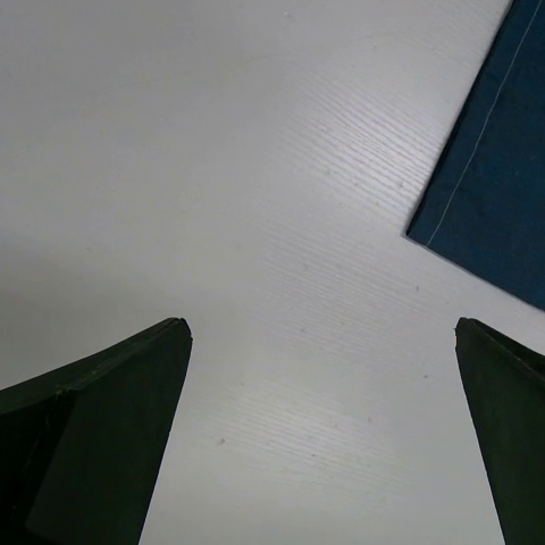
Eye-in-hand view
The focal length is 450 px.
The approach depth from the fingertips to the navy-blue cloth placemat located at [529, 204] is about 19.0 cm.
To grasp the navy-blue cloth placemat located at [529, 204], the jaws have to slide right.
